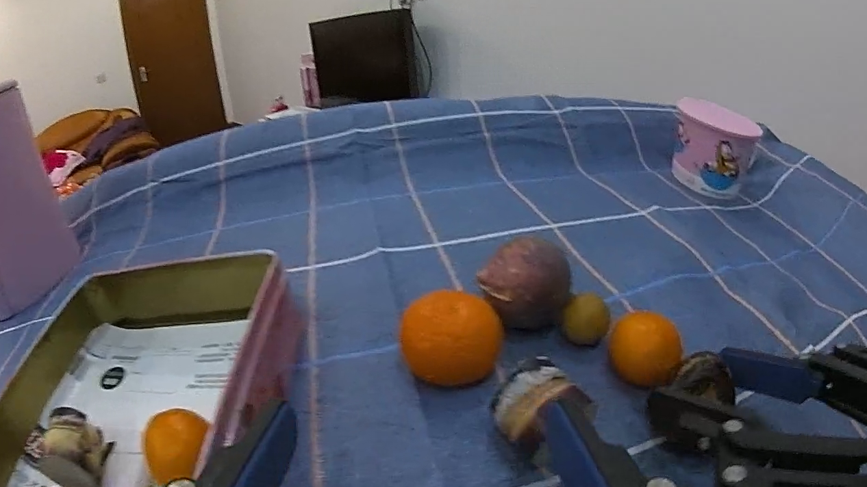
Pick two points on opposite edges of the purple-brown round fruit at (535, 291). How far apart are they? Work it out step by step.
Actual size: about 4.7 cm
Edges: (503, 245), (557, 322)
Apparent size = sqrt((557 - 503)^2 + (322 - 245)^2) = 94 px
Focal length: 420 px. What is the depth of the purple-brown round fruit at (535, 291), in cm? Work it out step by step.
Depth = focal length * actual size / apparent size = 420 * 4.7 / 94 = 21.0 cm
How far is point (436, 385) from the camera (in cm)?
19.0
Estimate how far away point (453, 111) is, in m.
0.40
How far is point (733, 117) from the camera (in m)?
0.32
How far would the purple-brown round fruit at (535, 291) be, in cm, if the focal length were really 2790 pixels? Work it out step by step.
Depth = focal length * actual size / apparent size = 2790 * 4.7 / 94 = 139.5 cm
